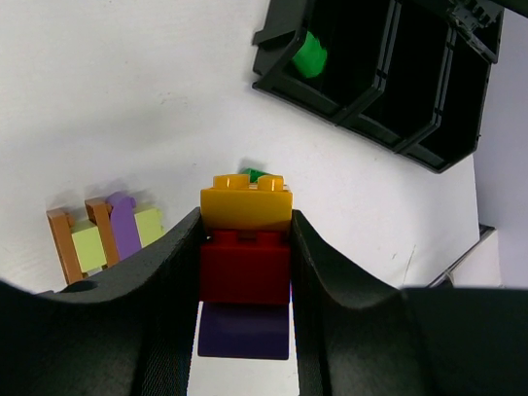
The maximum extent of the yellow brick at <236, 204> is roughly 0.03 metres.
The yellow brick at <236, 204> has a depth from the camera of 0.13 metres.
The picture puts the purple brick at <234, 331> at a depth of 0.12 metres.
